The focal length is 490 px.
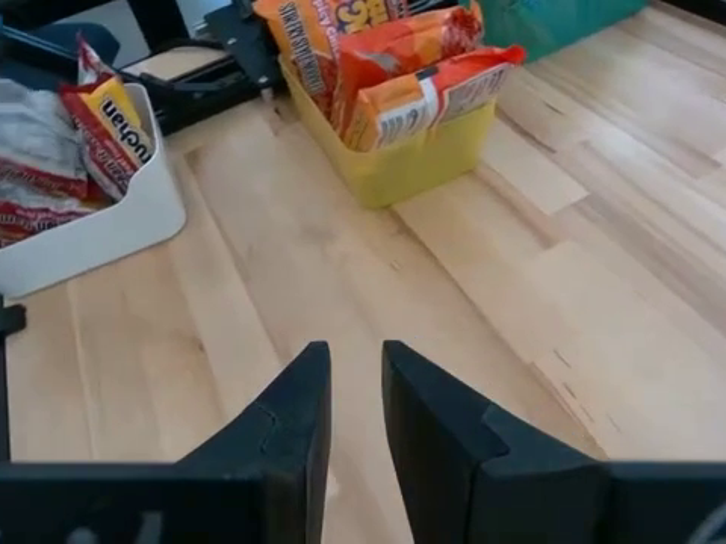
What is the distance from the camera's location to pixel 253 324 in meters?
0.357

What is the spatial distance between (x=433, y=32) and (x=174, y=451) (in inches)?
13.17

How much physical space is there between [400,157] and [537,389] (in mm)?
185

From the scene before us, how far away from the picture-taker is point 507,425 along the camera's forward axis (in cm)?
6.9

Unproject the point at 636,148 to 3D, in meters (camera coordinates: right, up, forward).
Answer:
(0.221, 0.101, 0.423)

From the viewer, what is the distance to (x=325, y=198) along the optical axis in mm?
428

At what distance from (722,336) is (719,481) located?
1.122 ft

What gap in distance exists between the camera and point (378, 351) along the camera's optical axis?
334mm

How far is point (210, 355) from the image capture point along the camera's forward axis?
344 millimetres

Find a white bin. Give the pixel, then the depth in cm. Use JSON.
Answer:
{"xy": [91, 234], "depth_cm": 38.3}

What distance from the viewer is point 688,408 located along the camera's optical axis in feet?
0.964

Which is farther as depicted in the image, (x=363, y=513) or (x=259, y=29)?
(x=259, y=29)

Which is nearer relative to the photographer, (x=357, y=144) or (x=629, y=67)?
(x=357, y=144)

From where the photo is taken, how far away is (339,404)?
313 millimetres

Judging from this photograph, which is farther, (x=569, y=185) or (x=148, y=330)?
(x=569, y=185)

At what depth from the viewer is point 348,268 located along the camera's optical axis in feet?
1.243

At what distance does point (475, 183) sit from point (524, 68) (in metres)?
0.171

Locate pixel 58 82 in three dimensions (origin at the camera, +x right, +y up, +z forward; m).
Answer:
(-0.270, 0.169, 0.408)
